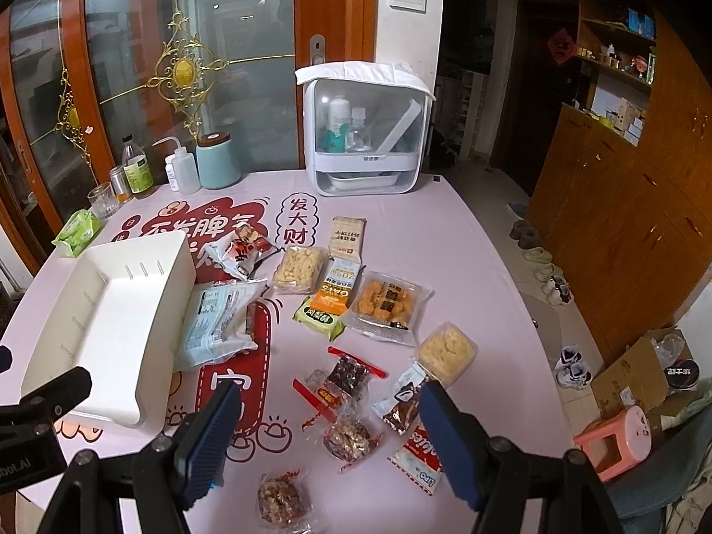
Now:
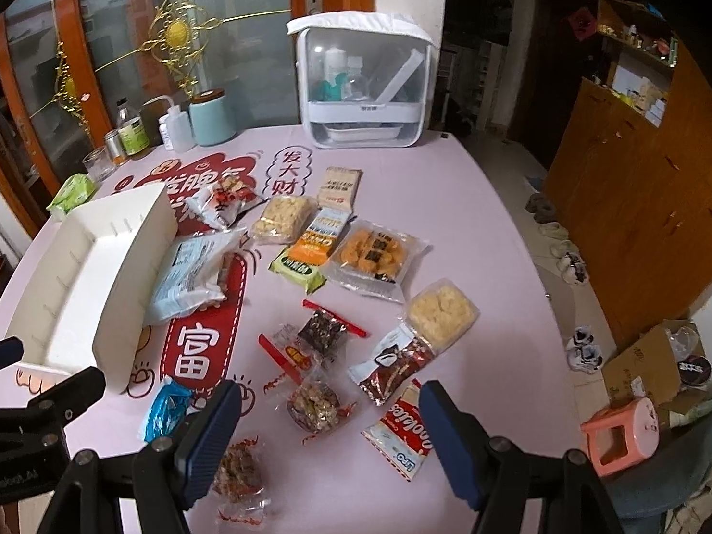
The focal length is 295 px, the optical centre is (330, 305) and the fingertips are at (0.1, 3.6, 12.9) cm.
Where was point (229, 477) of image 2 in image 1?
[279, 506]
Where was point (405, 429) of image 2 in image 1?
[425, 452]
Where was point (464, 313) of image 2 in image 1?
[466, 351]
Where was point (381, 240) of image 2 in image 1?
[392, 290]
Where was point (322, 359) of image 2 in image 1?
[350, 399]
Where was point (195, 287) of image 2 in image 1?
[228, 337]
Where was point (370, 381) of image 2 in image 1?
[392, 414]
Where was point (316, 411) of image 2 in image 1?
[351, 443]
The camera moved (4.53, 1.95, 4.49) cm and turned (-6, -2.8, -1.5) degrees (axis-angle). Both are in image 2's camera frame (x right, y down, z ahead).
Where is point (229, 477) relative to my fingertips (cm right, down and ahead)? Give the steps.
In image 1: (279, 506)
Lens distortion: too large to triangulate
Depth by eye ≈ 21.5 cm
Right of the camera ≈ -8.8 cm
Down from the camera ≈ 15.1 cm
Offset = (right, down, depth) - fingertips = (-8.8, 15.1, 21.5) - (0.1, 3.6, 12.9) = (-8.9, 11.5, 8.6) cm
Between the fingers? no
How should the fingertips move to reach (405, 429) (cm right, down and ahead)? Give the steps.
In image 1: (425, 452)
Lens distortion: too large to triangulate
Depth by eye ≈ 25.0 cm
Right of the camera ≈ 7.0 cm
Down from the camera ≈ 11.5 cm
Offset = (right, down, depth) - fingertips = (7.0, 11.5, 25.0) - (0.1, 3.6, 12.9) = (6.9, 7.9, 12.1) cm
Between the fingers? no
